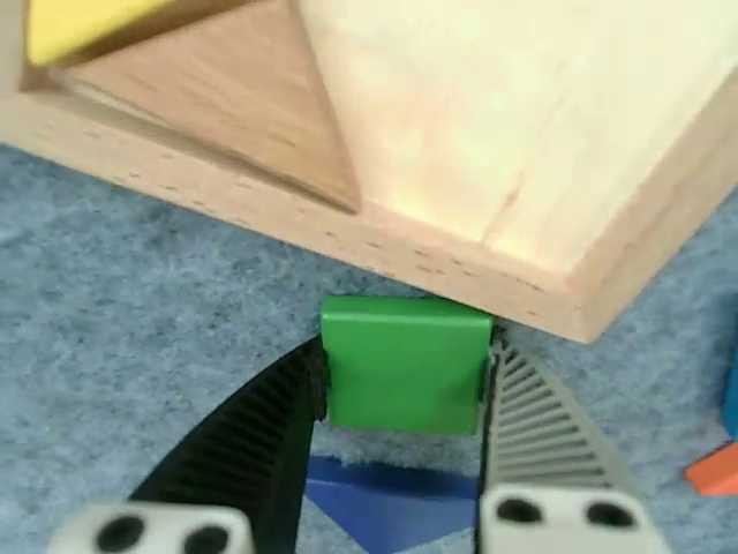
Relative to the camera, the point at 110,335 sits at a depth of 11.5 cm.
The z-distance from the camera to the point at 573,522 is 7.0 cm.
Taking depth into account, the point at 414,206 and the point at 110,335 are 7.3 cm apart.
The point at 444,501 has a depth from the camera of 13.9 cm.
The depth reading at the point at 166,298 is 10.9 cm.
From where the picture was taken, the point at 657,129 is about 8.7 cm away.
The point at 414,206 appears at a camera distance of 9.5 cm.
